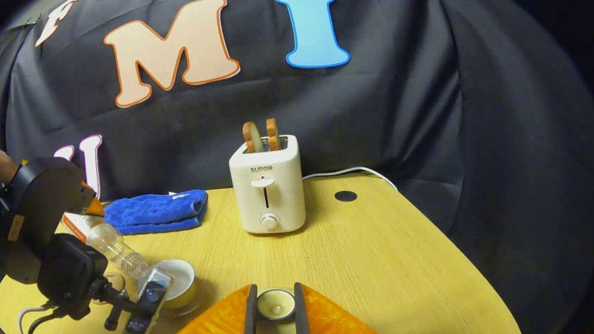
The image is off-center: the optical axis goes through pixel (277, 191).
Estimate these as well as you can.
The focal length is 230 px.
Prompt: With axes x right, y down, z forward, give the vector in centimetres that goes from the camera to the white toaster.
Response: -2.0, -3.7, 36.7

